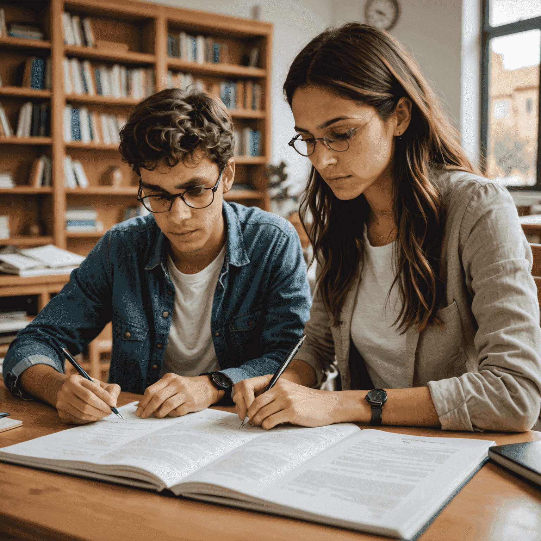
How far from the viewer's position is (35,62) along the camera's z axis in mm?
3857

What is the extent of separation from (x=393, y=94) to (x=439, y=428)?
2.08 feet

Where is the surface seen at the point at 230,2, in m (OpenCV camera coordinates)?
(-0.35, -2.35, 4.81)

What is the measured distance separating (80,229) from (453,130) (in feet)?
11.4

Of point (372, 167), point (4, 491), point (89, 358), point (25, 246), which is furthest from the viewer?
point (25, 246)

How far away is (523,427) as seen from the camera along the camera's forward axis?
877 millimetres

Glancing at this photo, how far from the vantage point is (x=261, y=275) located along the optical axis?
4.58ft

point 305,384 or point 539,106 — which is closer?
point 305,384

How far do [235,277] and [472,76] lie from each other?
159 inches

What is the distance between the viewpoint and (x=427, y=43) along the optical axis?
4.73 meters

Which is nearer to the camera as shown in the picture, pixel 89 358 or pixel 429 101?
pixel 429 101

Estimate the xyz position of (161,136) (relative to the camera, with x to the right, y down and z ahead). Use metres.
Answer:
(-0.24, -0.30, 1.21)

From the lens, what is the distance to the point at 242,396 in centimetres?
94

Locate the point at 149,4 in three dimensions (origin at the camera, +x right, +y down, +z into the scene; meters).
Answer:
(-0.91, -2.01, 4.14)

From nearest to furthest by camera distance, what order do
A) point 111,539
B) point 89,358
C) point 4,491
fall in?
point 111,539, point 4,491, point 89,358

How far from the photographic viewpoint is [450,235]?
41.6 inches

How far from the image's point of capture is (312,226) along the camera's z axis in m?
1.34

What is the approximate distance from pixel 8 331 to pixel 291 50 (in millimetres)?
3840

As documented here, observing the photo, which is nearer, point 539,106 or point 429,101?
point 429,101

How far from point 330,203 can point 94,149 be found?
3.51m

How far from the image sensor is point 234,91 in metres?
4.77

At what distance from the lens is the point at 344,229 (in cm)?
128

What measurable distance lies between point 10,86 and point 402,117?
3741mm
